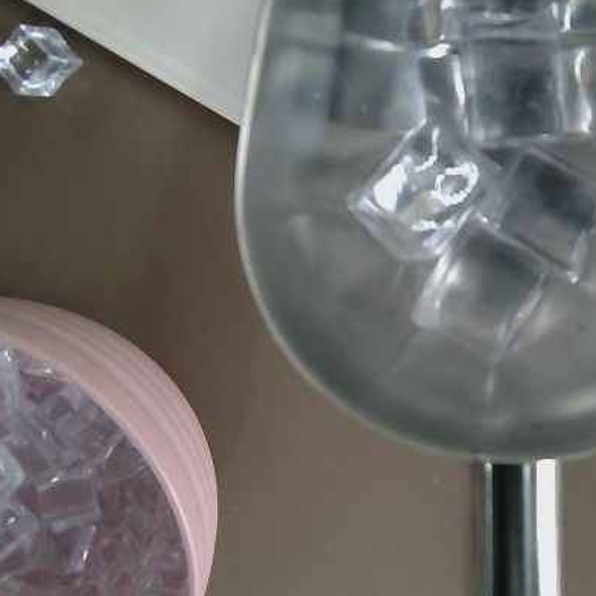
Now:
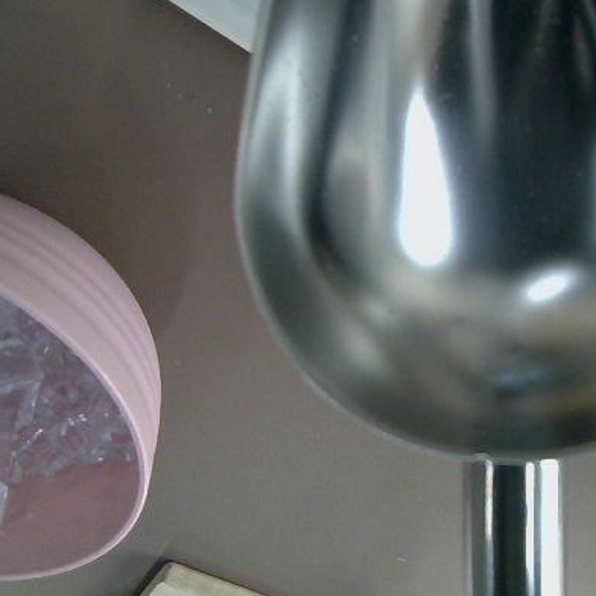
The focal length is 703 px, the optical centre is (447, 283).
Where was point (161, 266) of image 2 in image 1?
[227, 396]
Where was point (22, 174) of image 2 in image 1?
[105, 306]
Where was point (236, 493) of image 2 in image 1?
out of view
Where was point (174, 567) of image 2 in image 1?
out of view
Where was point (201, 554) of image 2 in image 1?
out of view
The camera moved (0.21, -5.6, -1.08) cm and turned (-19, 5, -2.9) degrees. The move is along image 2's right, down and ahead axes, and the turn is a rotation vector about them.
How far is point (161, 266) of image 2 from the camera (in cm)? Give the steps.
In image 1: (227, 396)
Lens distortion: small
Corrected for the turn = (227, 396) rotated by (19, -5, 2.9) degrees = (156, 147)
Shift in y = 147 − 266 = -119 px
Pixels from centre = 147 − 283 = -136 px
Depth = (focal length × move down − pixels from centre × move ahead) ÷ shift = (703 × (-5.6) − (-136) × (-1.08)) ÷ (-119) = (-3936.8 − 146.88) ÷ (-119) = -4083.68 ÷ (-119) = 34.3 cm
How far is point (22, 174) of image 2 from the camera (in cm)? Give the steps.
In image 1: (105, 306)
Lens distortion: small
Corrected for the turn = (105, 306) rotated by (19, -5, 2.9) degrees = (10, 40)
Shift in y = 40 − 174 = -134 px
Pixels from centre = 40 − 283 = -243 px
Depth = (focal length × move down − pixels from centre × move ahead) ÷ shift = (703 × (-5.6) − (-243) × (-1.08)) ÷ (-134) = (-3936.8 − 262.44) ÷ (-134) = -4199.24 ÷ (-134) = 31.3 cm
